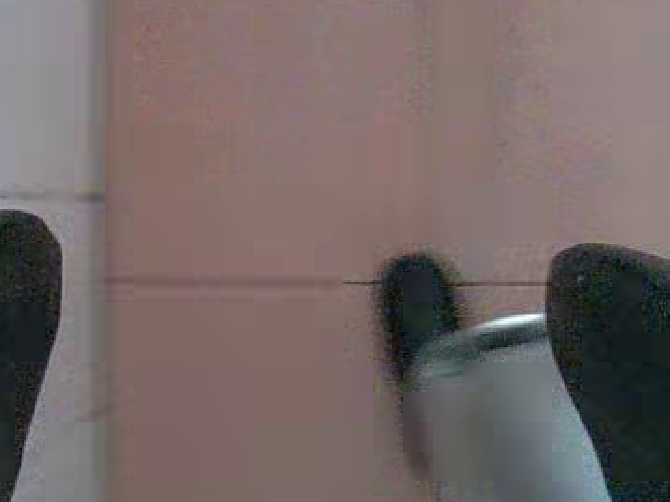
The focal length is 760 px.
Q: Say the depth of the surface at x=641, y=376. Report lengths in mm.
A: 85mm
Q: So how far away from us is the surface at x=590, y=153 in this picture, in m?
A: 0.648m
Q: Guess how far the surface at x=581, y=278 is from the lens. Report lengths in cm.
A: 9.9cm
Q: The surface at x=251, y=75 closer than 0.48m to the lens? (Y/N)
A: N
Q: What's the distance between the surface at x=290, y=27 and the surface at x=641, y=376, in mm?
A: 607mm
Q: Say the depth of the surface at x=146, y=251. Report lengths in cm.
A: 67.9cm
